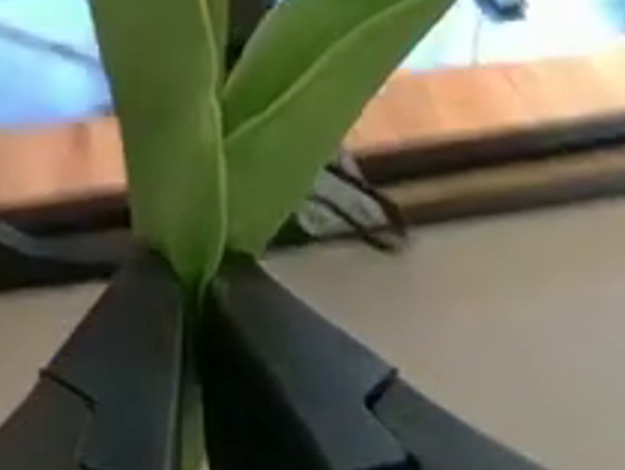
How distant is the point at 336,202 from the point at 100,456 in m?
0.569

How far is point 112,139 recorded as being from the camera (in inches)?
27.68

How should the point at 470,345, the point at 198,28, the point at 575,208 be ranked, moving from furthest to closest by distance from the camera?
1. the point at 575,208
2. the point at 470,345
3. the point at 198,28

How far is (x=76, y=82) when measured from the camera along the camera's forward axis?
216.6 centimetres

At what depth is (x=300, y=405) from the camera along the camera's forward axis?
73 millimetres

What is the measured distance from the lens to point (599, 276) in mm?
619

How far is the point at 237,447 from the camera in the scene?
3.46 inches

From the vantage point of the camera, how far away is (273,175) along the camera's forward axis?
11.0 centimetres

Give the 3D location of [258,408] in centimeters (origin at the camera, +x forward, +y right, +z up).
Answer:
(8.0, -0.5, -1.4)

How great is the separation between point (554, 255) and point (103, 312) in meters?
0.565

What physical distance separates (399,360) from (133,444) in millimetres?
505

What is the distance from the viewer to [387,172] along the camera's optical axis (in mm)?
668

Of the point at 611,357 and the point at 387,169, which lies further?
the point at 387,169

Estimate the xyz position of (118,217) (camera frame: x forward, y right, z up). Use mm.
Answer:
(621, -126, 11)

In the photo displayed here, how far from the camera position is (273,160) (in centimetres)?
11.0

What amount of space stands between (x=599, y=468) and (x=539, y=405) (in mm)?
42

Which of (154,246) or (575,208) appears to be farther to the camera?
(575,208)

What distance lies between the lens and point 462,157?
2.242 feet

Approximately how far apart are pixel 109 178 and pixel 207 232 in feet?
1.912

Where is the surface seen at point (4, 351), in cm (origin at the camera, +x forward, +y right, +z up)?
(54.4, -17.7, -6.8)

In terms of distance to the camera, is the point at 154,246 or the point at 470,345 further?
the point at 470,345

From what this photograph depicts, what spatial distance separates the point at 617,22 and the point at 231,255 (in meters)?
2.529

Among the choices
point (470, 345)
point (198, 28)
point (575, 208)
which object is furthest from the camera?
point (575, 208)
